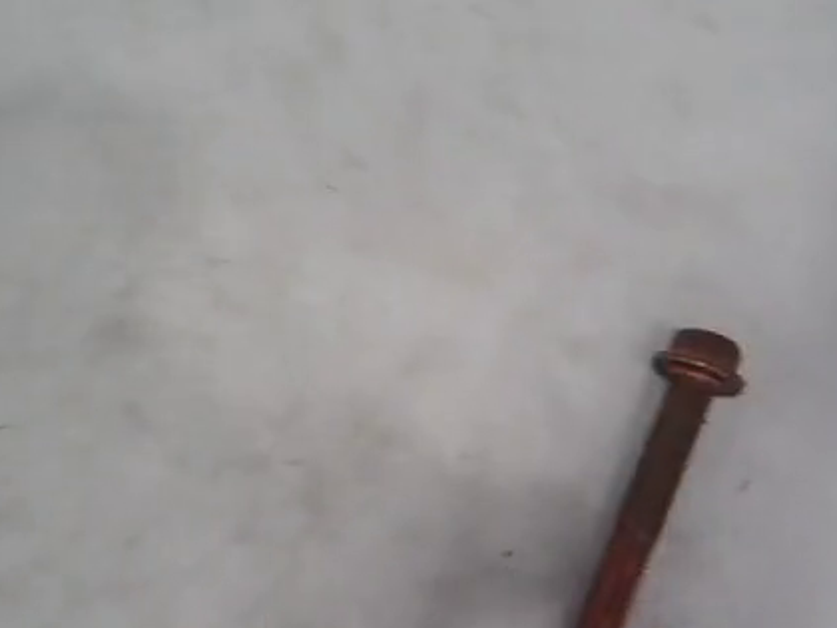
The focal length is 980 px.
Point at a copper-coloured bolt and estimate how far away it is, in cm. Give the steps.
Location: (650, 501)
Opposite edges: (574, 625), (717, 334)
Size in pixels = √((717 − 574)² + (625 − 334)²) = 324 px
True size ≈ 6.2 cm
Distance from the camera = focal length × true size ÷ size in pixels = 980 × 6.2 ÷ 324 = 18.8 cm
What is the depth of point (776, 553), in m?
0.19
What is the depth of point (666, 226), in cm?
19.8
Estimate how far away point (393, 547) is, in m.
0.18
